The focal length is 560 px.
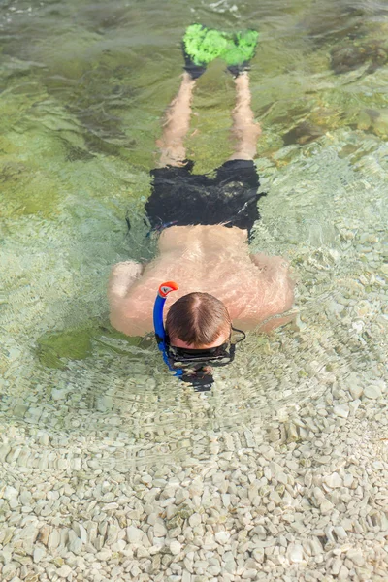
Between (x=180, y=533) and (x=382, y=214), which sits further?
(x=382, y=214)

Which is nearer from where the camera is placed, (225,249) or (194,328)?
(194,328)

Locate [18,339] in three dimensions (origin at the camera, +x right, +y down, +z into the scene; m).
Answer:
(-1.34, 0.37, 4.30)

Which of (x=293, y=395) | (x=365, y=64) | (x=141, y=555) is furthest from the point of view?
(x=365, y=64)

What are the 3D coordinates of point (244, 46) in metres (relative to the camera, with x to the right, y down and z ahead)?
(0.65, -3.14, 7.19)

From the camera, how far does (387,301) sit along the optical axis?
14.0 feet

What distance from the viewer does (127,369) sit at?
13.2ft

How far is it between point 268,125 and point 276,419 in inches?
152

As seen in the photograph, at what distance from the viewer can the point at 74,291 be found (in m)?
4.68

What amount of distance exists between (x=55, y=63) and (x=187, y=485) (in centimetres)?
638

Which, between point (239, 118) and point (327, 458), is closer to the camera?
point (327, 458)

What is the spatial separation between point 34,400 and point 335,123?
14.5 feet

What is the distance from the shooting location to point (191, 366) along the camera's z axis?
3658mm

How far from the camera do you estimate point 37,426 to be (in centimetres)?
369

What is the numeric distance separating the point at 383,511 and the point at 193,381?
1418 mm

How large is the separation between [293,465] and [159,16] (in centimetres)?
718

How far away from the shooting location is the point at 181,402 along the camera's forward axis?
3797 millimetres

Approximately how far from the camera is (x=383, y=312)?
420 cm

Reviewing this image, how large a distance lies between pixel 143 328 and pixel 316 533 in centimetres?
182

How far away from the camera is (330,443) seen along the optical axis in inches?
134

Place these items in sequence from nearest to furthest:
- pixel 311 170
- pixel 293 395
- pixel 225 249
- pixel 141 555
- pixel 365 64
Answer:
pixel 141 555 < pixel 293 395 < pixel 225 249 < pixel 311 170 < pixel 365 64

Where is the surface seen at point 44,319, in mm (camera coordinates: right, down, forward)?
(-1194, 228, 4465)

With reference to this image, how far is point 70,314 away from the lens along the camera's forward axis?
4.50 m
